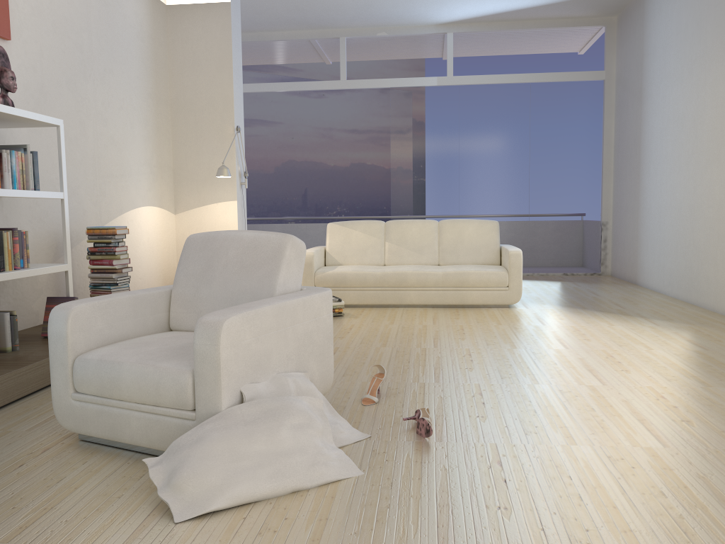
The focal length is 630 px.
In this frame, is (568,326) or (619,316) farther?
(619,316)

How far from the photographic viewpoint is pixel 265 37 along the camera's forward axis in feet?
30.2

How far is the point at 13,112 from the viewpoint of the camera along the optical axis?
3.56 m

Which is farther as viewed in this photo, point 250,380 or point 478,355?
point 478,355

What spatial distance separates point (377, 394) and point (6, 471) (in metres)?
1.68

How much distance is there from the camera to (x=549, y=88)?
886 cm

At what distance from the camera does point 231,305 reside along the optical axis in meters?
2.88

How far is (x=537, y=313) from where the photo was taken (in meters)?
5.74

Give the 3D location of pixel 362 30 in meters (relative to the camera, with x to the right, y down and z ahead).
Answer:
(-0.01, -3.47, 9.04)

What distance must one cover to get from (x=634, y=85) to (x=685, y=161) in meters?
2.03

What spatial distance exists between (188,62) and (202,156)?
100 cm

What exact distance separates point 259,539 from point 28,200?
354 centimetres

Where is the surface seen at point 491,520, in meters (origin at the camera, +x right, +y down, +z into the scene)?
(0.39, 0.75, 1.90)

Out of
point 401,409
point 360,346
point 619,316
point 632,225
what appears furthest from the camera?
point 632,225

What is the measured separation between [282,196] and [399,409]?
11.6 meters

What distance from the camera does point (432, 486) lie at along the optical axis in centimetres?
214

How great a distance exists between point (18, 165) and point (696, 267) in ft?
19.0

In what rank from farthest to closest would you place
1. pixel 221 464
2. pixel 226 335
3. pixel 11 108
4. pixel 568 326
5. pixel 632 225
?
pixel 632 225 > pixel 568 326 > pixel 11 108 > pixel 226 335 > pixel 221 464

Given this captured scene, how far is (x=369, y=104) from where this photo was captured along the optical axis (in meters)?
15.3

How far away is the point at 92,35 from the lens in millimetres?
5250

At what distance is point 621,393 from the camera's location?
3.21 m

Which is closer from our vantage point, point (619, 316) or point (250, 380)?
point (250, 380)

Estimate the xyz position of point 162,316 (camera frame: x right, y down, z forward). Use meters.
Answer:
(-0.97, 0.21, 3.04)
